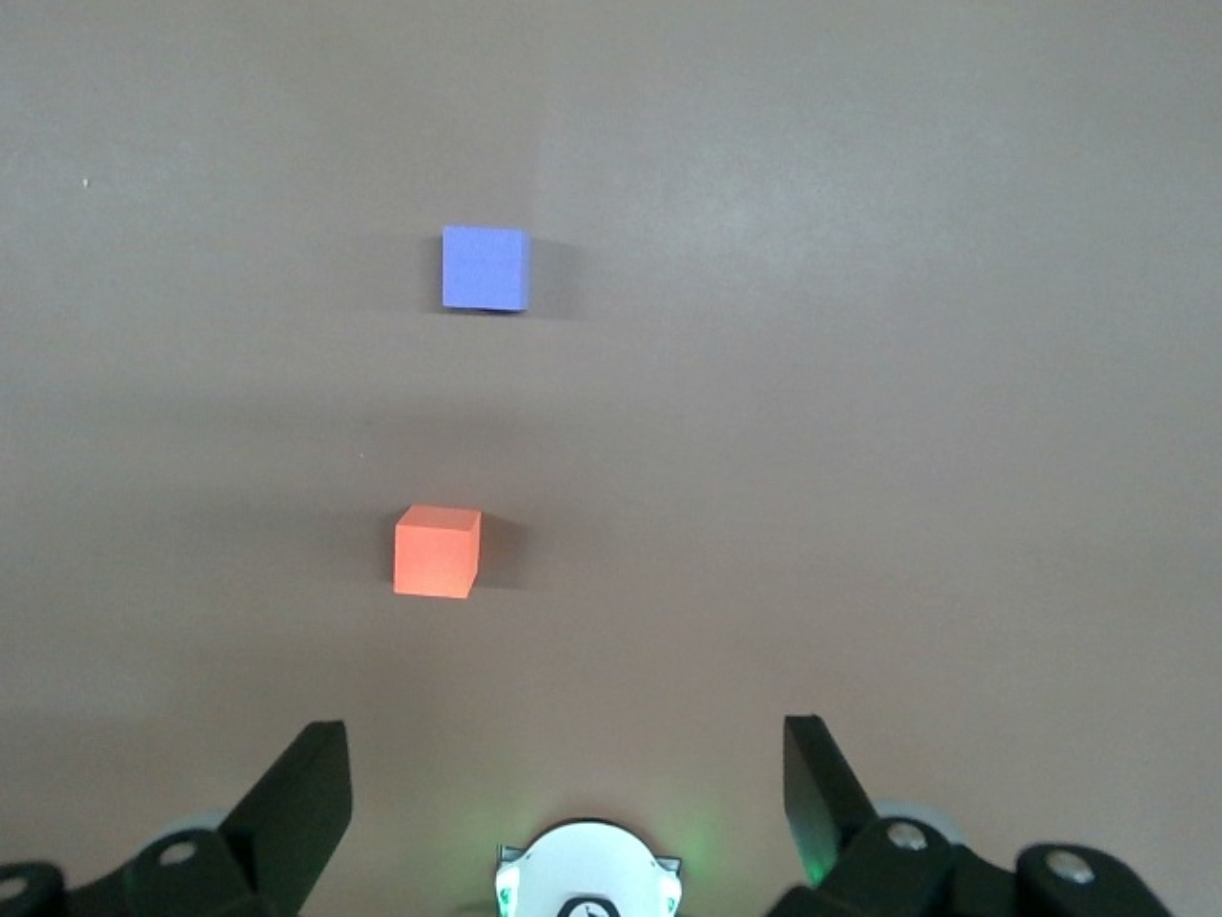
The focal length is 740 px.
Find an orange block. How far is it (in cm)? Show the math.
Location: (434, 535)
Endpoints: (434, 594), (439, 507)
Apparent size = √((439 - 434)² + (594 - 507)²) = 87 px
True size ≈ 7.6 cm
Distance = focal length · true size / apparent size = 740 · 7.6 / 87 = 64.6 cm
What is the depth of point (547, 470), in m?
0.660
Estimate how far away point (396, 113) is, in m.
0.592
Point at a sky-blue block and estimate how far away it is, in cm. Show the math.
Location: (485, 262)
Endpoints: (444, 266), (528, 270)
Apparent size = √((528 - 444)² + (270 - 266)²) = 84 px
True size ≈ 6.5 cm
Distance = focal length · true size / apparent size = 740 · 6.5 / 84 = 57.3 cm
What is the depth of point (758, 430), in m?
0.651
